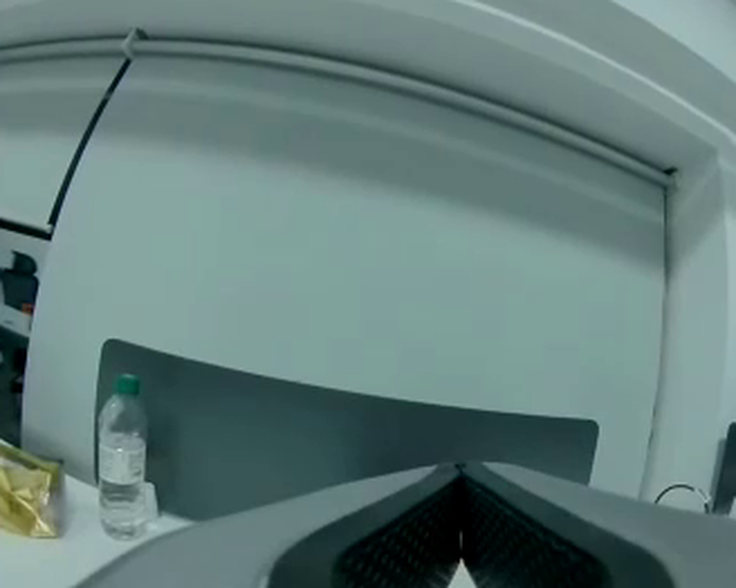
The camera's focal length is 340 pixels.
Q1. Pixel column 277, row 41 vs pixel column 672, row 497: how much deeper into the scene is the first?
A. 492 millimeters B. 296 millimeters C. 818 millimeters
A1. B.

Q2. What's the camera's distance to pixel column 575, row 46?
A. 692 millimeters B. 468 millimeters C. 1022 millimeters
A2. A.

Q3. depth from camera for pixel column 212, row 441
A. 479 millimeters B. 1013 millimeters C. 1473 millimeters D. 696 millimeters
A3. A.

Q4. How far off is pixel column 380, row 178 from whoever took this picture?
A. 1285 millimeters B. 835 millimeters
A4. B.

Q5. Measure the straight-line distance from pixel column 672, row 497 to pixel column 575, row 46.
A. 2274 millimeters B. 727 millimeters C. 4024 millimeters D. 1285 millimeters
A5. D.

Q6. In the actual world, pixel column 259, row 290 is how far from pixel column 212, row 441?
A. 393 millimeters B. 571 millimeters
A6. A.

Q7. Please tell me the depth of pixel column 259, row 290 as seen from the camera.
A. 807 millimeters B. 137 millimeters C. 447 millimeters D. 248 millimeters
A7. A.

